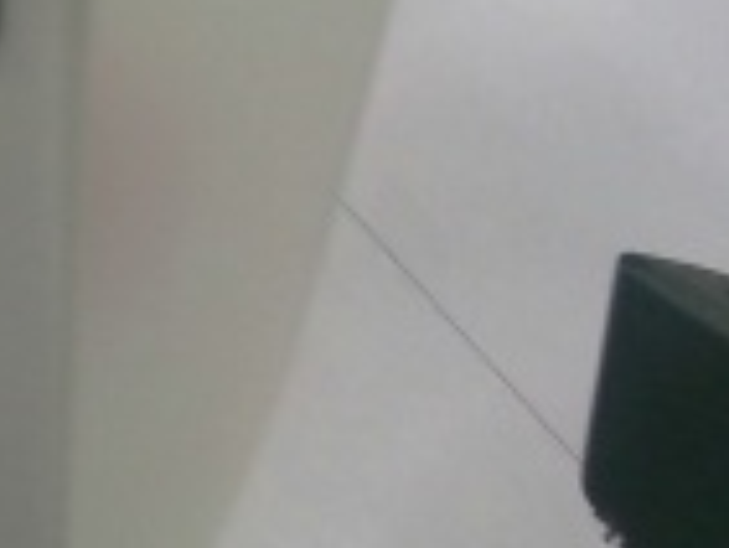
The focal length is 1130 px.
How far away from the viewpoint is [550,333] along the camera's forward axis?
237 mm

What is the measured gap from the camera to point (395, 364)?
22.9cm

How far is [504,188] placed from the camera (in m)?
0.256

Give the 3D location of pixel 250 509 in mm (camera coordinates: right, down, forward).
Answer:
(-21, 44, 210)

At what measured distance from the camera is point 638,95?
10.76 inches

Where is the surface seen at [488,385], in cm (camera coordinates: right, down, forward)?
(2.2, 2.1, 22.8)

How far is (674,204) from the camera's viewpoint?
257 millimetres

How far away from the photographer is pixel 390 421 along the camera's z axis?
0.222m

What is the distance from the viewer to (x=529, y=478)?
21.9cm

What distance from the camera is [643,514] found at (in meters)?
0.100

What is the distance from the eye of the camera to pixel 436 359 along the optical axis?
23.1cm

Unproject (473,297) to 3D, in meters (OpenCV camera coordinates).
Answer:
(0.020, 0.005, 0.240)
